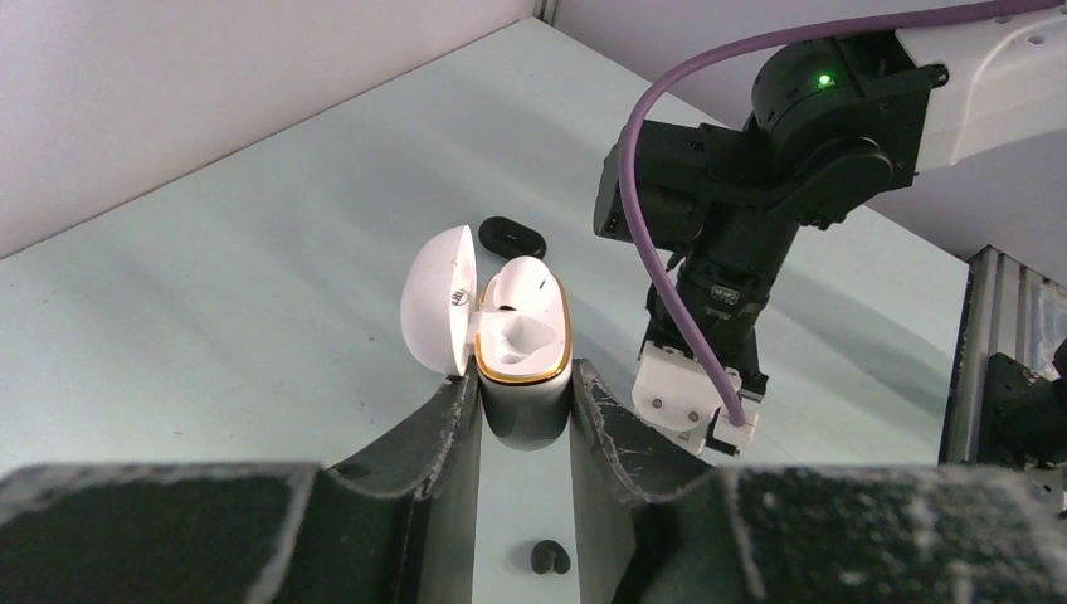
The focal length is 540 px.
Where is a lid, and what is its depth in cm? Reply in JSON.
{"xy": [442, 276], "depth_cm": 13.1}
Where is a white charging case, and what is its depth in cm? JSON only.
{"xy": [512, 334], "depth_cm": 13.0}
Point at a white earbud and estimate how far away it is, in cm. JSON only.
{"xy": [524, 288], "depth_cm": 13.7}
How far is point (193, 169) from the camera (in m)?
0.514
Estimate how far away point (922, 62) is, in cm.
24.3
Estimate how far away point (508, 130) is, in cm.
65.0
